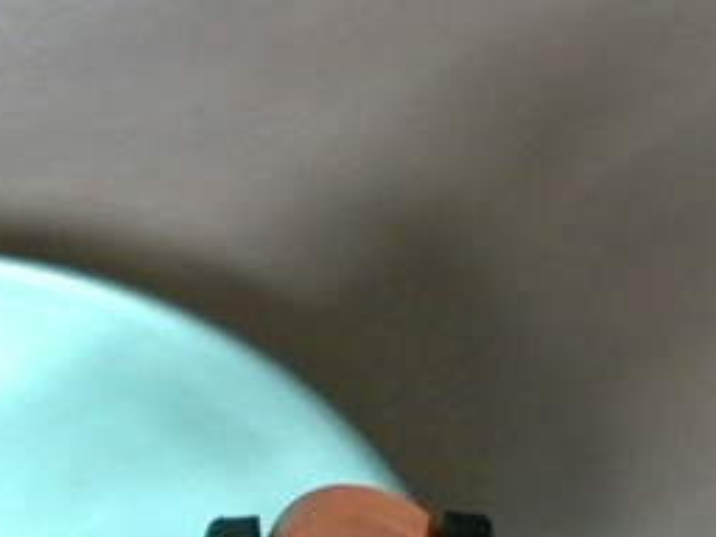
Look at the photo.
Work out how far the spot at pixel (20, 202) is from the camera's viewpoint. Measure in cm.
Approximately 20.5 centimeters

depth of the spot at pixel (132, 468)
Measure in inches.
Approximately 8.6 inches

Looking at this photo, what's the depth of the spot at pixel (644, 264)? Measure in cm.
Approximately 21.4 centimeters

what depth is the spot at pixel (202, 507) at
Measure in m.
Approximately 0.221 meters

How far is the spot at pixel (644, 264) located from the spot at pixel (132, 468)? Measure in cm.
Approximately 10.9 centimeters

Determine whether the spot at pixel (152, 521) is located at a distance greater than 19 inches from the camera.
No

